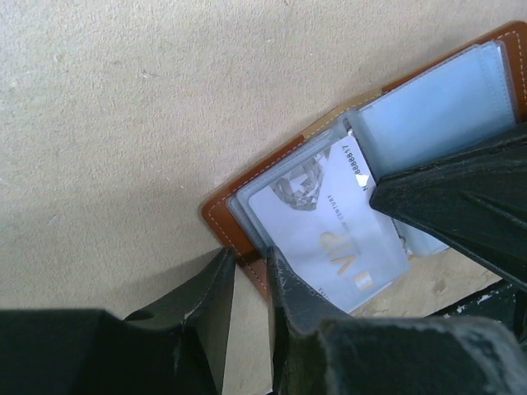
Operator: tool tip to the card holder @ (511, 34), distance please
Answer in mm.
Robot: 144 millimetres.
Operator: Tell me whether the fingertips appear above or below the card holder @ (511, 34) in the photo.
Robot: Below.
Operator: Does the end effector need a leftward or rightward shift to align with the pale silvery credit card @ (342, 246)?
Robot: Right.
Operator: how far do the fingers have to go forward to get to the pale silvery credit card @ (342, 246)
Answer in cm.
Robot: 0.8 centimetres.
